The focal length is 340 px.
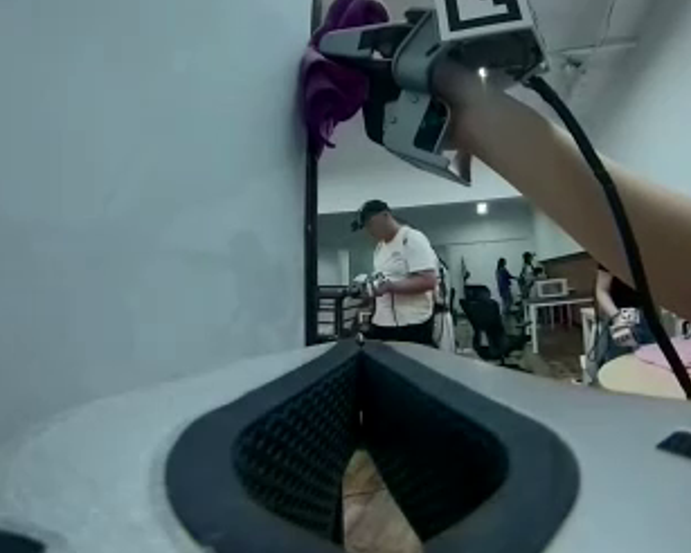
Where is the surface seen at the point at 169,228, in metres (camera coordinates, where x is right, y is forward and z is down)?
(-0.083, 0.150, -0.019)

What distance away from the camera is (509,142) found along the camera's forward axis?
21.6cm

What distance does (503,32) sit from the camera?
0.167m

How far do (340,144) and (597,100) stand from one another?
3415 mm

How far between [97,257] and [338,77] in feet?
0.787

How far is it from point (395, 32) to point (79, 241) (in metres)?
0.249

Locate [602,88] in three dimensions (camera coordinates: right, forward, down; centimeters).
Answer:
(291.8, 283.0, -191.5)

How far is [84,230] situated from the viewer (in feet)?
0.363

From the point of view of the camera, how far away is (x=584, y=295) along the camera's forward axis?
4771 mm

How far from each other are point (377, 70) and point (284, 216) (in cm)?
14.3

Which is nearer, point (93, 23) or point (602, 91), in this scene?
point (93, 23)

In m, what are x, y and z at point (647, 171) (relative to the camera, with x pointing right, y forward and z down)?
(2.940, 2.535, -0.818)

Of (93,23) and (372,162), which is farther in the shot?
(372,162)

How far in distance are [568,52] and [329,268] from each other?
4115mm

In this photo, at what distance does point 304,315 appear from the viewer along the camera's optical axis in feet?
0.910

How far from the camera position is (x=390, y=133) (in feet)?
0.768

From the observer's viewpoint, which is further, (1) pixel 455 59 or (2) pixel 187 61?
(1) pixel 455 59

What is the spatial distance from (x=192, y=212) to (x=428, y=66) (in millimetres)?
175

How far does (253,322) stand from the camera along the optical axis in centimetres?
21.6

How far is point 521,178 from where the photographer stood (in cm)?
22.8

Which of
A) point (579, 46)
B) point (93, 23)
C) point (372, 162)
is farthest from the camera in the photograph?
point (372, 162)

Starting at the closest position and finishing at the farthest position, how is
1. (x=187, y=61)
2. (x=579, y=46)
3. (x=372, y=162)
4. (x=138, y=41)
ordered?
1. (x=138, y=41)
2. (x=187, y=61)
3. (x=579, y=46)
4. (x=372, y=162)

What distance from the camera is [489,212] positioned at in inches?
181.27
